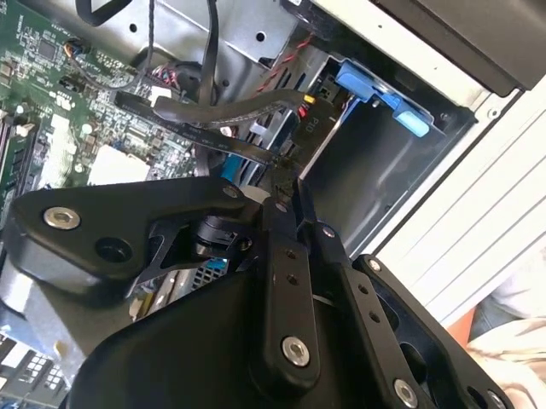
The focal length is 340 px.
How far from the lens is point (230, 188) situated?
11.5cm

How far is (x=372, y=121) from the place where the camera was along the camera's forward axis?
0.241 metres

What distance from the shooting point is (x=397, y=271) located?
40.0cm

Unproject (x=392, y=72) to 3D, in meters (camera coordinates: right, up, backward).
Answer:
(0.051, 0.057, -0.144)

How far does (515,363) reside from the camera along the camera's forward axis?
0.621 m

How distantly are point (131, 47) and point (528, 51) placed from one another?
26.2 centimetres

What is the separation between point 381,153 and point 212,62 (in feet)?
0.377

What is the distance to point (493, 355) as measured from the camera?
644mm

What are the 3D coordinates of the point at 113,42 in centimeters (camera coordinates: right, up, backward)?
(-12.7, 12.9, -26.6)

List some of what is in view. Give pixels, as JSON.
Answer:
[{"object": "black cable connector", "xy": [281, 163]}]

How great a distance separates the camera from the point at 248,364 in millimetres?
65

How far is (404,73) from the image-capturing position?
0.143m

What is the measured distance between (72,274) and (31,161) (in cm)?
29.9

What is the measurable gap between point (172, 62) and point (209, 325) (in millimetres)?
244

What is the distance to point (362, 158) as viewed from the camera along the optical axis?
231 millimetres

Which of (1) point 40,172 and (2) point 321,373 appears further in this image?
(1) point 40,172

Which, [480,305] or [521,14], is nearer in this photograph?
[521,14]

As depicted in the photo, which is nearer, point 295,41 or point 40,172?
point 295,41
